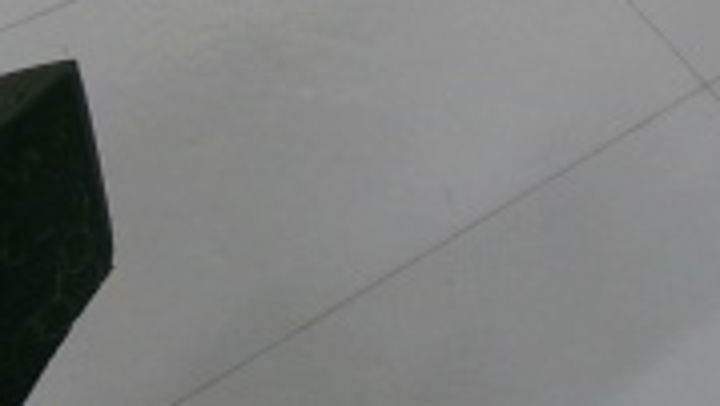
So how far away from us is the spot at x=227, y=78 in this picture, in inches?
It's about 7.6 inches away.
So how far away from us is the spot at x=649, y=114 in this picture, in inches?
It's about 7.5 inches away.
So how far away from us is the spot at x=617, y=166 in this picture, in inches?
It's about 7.3 inches away.
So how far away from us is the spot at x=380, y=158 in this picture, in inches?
It's about 7.3 inches away.
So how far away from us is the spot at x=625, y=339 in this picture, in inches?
It's about 6.6 inches away.
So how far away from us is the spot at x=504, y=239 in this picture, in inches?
It's about 7.0 inches away.
